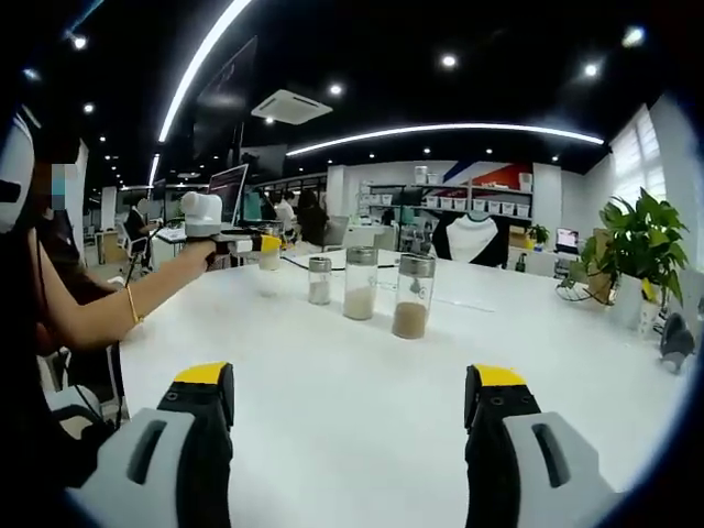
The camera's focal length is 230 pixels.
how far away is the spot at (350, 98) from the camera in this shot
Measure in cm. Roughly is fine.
The camera is 297 cm from the spot at (350, 98).
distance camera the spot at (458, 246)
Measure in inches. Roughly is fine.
Somewhere near 45 in.
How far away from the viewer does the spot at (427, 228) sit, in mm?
5024 mm.
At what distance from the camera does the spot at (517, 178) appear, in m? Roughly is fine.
Roughly 3.74 m.
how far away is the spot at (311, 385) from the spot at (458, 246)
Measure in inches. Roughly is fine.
Approximately 44 in.
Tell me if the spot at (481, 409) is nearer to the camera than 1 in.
no
